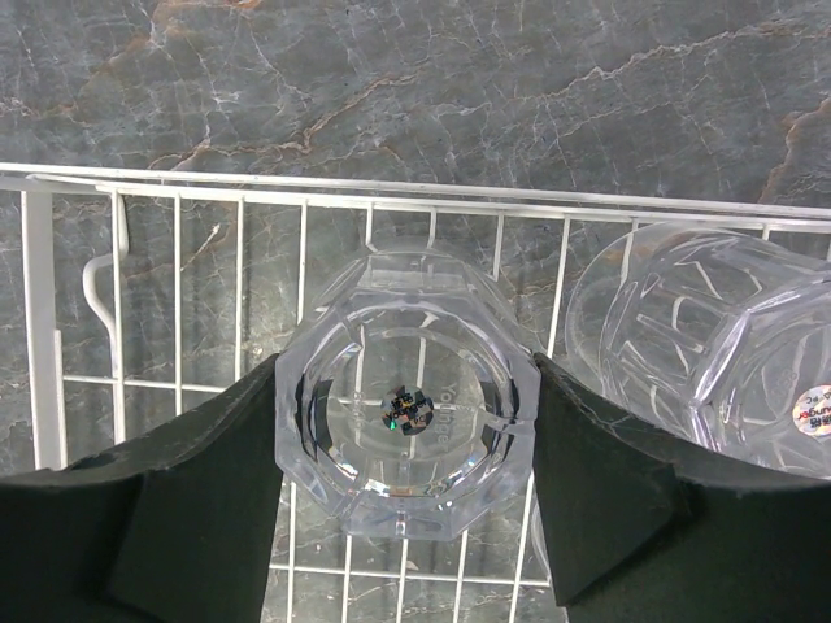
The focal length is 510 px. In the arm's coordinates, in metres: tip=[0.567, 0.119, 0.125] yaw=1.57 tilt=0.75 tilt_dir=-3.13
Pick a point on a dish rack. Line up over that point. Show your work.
Dish rack: pixel (569, 213)
Spot straight below the gripper: (409, 370)
Offset right in the picture: about 0.075 m
Offset up in the picture: about 0.052 m
Picture right, in the arm's axes = (cos(yaw), sin(yaw)) = (cos(1.57), sin(1.57)) = (0.001, 1.000)
Picture up, in the arm's axes = (-sin(yaw), cos(yaw)) = (-1.000, 0.001)
Move = offset right * picture right + offset up * picture up = 0.075 * (0.001, 1.000) + 0.052 * (-1.000, 0.001) = (-0.052, 0.075) m
New position = tip + move = (0.567, 0.119) + (-0.052, 0.075) = (0.515, 0.194) m
Distance to move = sqrt((-0.052)^2 + 0.075^2) = 0.091 m
Lined up to begin with (within 0.02 m)? 0.091 >= 0.02, so no
